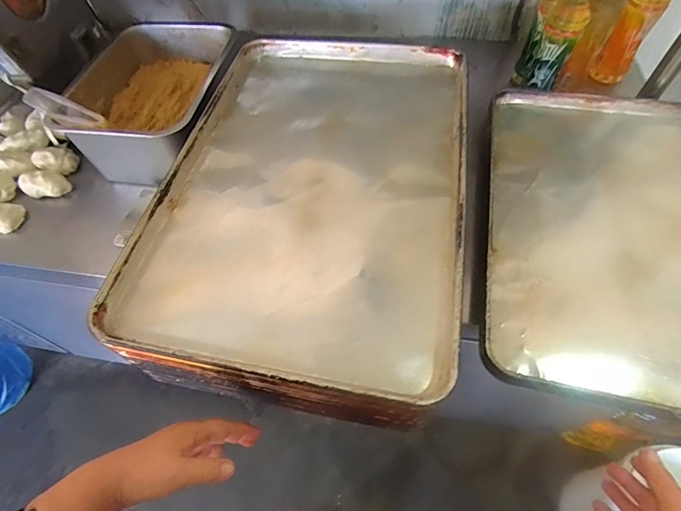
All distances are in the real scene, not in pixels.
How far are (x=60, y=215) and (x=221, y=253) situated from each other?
0.475 meters

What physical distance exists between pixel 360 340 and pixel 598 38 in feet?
2.464

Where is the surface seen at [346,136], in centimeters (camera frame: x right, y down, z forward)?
(0.8, -18.4, 59.4)

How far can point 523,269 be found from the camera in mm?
592

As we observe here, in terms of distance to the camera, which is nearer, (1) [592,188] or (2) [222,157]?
(2) [222,157]

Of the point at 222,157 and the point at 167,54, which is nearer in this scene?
the point at 222,157

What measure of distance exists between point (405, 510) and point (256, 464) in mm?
456

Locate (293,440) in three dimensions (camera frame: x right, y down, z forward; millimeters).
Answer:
(-150, 585, 1206)

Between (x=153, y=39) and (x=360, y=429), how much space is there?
3.904 feet

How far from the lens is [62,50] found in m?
0.734

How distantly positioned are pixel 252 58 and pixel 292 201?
0.362m

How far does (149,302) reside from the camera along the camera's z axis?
0.468m

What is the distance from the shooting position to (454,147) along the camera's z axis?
1.867 feet

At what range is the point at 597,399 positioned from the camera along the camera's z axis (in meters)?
0.477

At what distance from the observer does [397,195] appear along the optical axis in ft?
1.737

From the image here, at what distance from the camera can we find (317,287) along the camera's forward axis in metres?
0.461

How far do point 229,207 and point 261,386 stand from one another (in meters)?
0.243

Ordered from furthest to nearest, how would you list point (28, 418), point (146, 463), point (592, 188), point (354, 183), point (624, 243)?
1. point (28, 418)
2. point (592, 188)
3. point (624, 243)
4. point (354, 183)
5. point (146, 463)

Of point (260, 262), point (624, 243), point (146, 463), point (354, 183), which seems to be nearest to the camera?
point (146, 463)

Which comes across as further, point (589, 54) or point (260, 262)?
point (589, 54)

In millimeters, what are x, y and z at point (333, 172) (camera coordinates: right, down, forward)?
(-10, -122, 561)

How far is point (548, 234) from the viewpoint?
2.085 feet

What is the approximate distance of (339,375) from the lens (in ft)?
1.339
